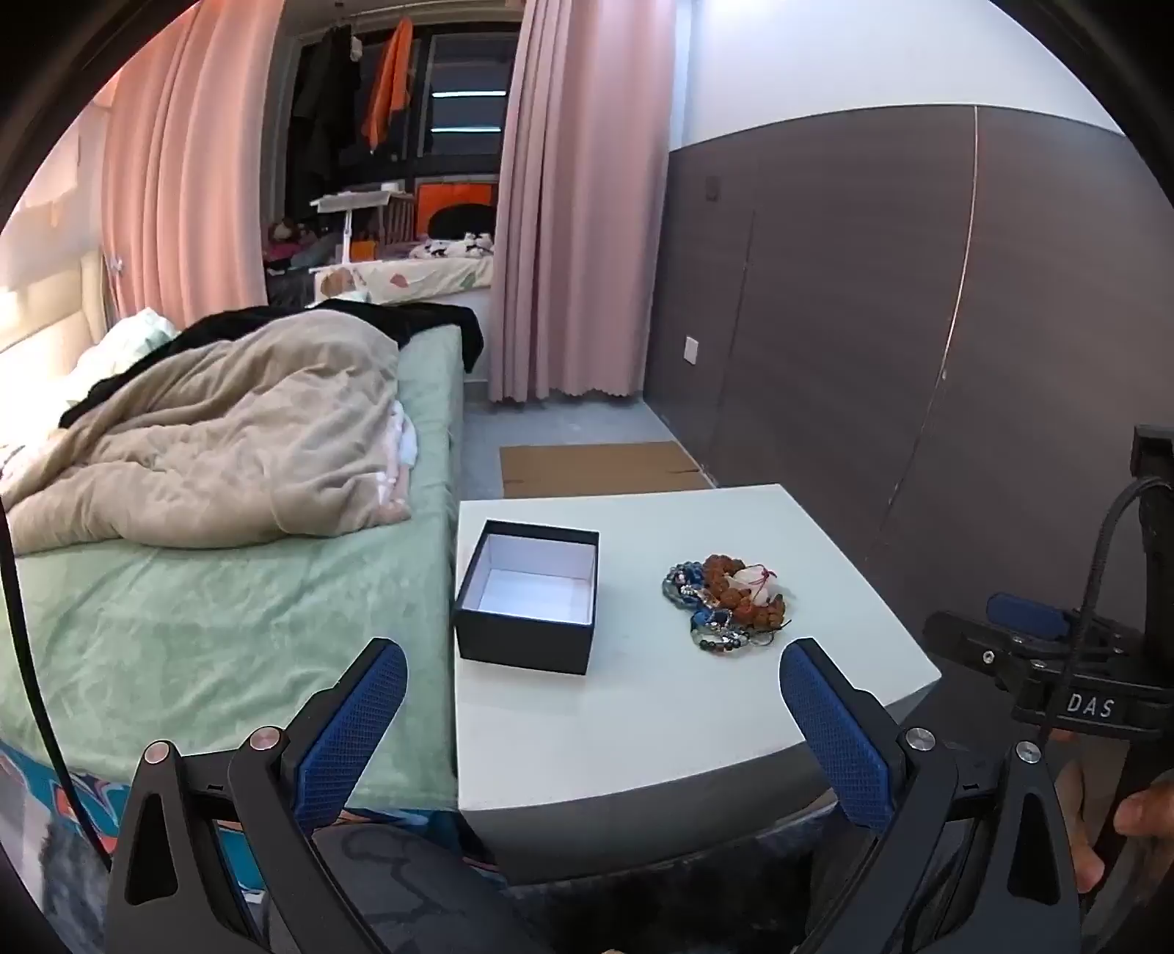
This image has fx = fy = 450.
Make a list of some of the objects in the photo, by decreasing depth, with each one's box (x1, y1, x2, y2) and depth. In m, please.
1. pink curtain: [489, 0, 676, 401], 1.355 m
2. black cloth: [59, 299, 484, 429], 1.174 m
3. black open box: [455, 520, 599, 675], 0.410 m

